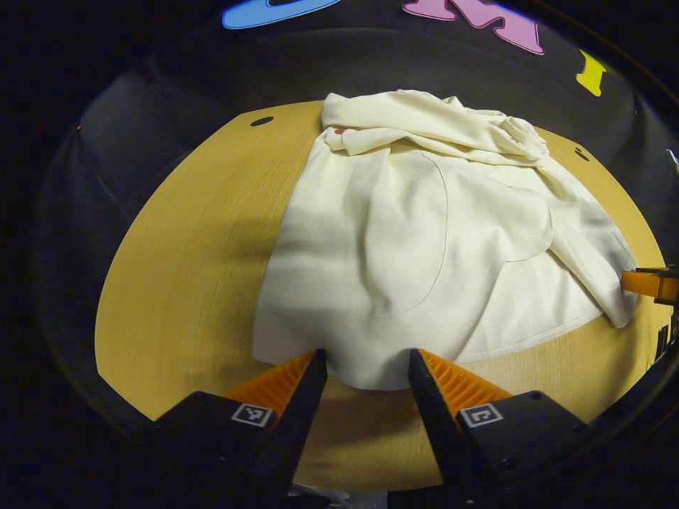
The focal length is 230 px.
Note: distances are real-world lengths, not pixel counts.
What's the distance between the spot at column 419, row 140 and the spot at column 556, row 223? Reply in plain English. Straight-line distance, the spot at column 419, row 140 to the spot at column 556, row 223: 18.9 cm.
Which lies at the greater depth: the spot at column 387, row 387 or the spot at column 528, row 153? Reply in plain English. Comparing the spot at column 528, row 153 and the spot at column 387, row 387, the more distant object is the spot at column 528, row 153.
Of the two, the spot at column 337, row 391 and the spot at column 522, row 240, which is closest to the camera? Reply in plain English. In the comparison between the spot at column 337, row 391 and the spot at column 522, row 240, the closer to the camera is the spot at column 337, row 391.
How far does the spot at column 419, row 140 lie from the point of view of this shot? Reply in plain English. The distance between the lens and the spot at column 419, row 140 is 22.5 cm.
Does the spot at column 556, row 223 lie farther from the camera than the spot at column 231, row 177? Nope.
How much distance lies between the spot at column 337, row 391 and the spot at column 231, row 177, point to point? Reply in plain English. The spot at column 337, row 391 and the spot at column 231, row 177 sit about 30.6 cm from each other.
